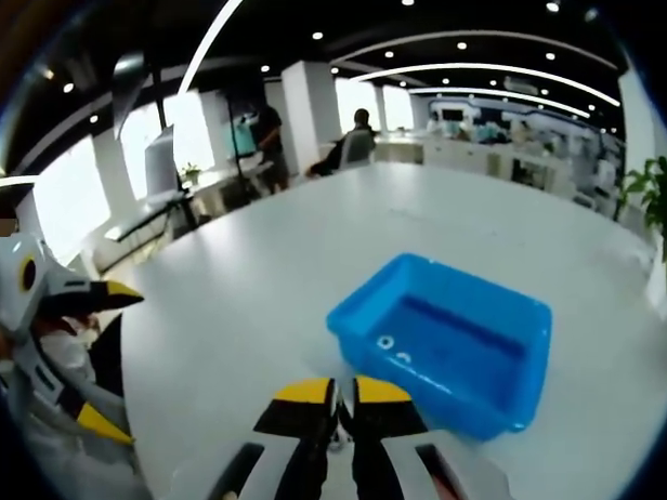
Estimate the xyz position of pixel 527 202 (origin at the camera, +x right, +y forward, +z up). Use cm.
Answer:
(56.0, 47.5, 14.8)

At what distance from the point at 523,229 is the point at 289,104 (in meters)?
4.05

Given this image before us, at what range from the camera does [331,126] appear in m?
3.59

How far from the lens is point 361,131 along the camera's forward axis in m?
1.65

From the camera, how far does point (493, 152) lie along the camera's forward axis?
1.89 m

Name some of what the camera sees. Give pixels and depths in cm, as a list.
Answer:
- distance (360, 134): 163.8 cm

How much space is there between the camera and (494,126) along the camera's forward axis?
351.4 centimetres

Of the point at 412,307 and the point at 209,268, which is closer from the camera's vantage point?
the point at 412,307

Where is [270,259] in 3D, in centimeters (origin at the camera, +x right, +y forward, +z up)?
(-10.9, 38.1, -1.5)

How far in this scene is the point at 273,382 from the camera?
7.07 inches

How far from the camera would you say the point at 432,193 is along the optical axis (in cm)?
58.1

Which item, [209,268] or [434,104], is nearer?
[209,268]

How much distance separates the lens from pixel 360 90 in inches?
171.74

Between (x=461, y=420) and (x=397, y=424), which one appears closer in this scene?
(x=397, y=424)

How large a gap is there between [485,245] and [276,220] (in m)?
0.46

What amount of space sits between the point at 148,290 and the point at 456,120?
5.45 m

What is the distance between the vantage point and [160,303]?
309 millimetres

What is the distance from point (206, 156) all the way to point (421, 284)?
4.26m
